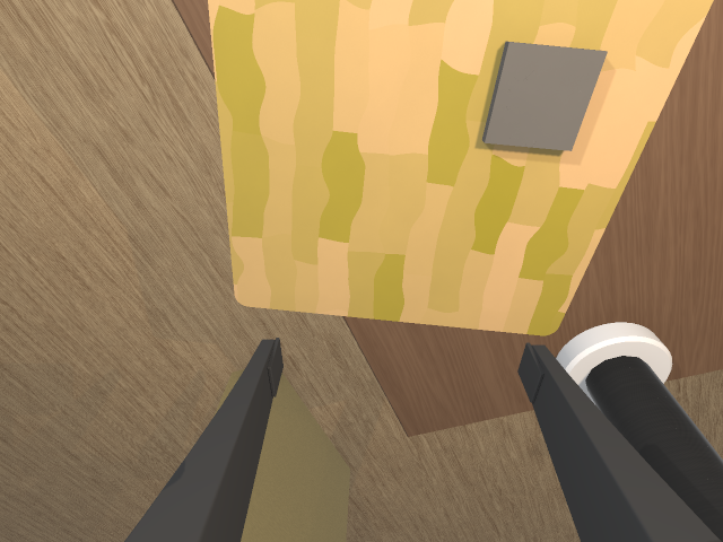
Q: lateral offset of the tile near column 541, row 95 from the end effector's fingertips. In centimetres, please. 9.0 centimetres right or so.
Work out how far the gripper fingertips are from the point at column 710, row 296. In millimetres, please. roughly 317 millimetres
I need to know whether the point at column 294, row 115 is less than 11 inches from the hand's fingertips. yes
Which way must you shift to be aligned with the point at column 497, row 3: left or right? Hmm, right.
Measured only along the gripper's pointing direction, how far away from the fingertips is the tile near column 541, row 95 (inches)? Around 6.0 inches forward.
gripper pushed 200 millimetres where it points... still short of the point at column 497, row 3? no
